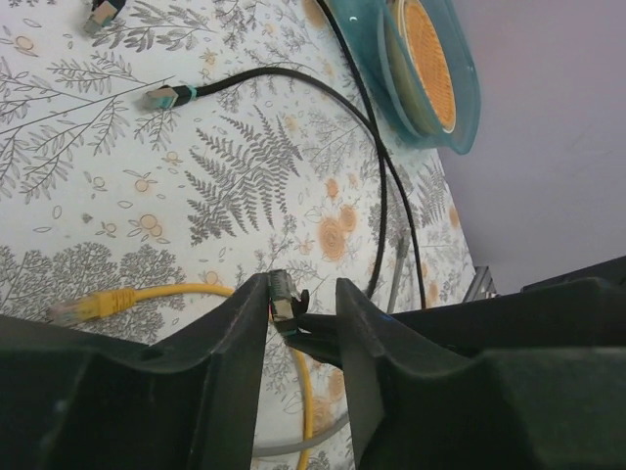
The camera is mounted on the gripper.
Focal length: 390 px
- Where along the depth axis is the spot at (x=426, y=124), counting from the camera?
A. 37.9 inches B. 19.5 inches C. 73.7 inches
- B
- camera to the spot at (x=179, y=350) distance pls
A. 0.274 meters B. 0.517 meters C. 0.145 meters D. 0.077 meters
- D
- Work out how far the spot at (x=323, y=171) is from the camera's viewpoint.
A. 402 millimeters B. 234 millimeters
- A
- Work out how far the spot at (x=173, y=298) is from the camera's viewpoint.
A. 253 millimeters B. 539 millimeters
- A
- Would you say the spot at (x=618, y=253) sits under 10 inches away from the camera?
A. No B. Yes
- A
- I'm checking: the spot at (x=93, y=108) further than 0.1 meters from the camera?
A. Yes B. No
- A
